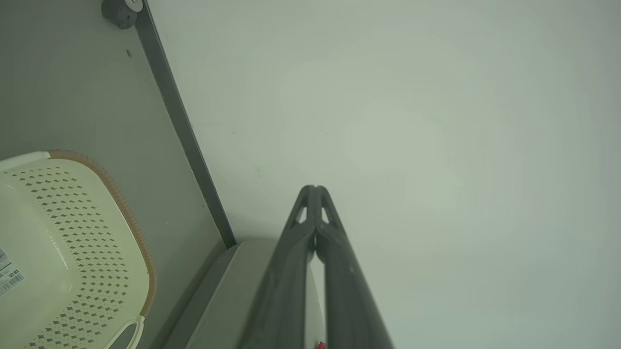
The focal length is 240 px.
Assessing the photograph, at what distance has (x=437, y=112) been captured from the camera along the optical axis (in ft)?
1.835

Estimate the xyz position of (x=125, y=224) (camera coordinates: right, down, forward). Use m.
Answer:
(-0.305, 0.064, 0.371)

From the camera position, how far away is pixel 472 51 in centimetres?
48.6

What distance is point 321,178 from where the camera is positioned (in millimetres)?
695

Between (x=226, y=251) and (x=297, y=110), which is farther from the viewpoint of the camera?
(x=226, y=251)

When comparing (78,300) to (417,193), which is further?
(417,193)

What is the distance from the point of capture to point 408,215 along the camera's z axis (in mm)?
716

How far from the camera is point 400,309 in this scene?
94.4 centimetres

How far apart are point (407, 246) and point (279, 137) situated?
544mm

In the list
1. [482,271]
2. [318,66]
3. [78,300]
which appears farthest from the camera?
[482,271]

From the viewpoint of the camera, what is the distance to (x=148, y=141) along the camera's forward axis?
0.601 metres

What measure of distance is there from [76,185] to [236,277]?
18.58 inches

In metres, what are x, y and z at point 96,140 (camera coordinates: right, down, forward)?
(-0.452, -0.095, 0.468)

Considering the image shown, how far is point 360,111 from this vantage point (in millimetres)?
588

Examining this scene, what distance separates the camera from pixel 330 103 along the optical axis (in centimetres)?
58.7

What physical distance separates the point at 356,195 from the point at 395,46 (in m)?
0.395

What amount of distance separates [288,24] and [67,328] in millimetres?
706

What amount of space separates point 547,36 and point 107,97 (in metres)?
0.944

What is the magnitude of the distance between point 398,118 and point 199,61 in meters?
0.514

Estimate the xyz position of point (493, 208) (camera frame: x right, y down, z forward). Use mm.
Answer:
(516, 66, 657)

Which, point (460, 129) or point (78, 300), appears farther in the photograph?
point (460, 129)

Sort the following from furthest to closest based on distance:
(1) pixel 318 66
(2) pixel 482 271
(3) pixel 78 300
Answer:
(2) pixel 482 271, (1) pixel 318 66, (3) pixel 78 300

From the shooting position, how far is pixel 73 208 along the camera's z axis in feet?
1.165
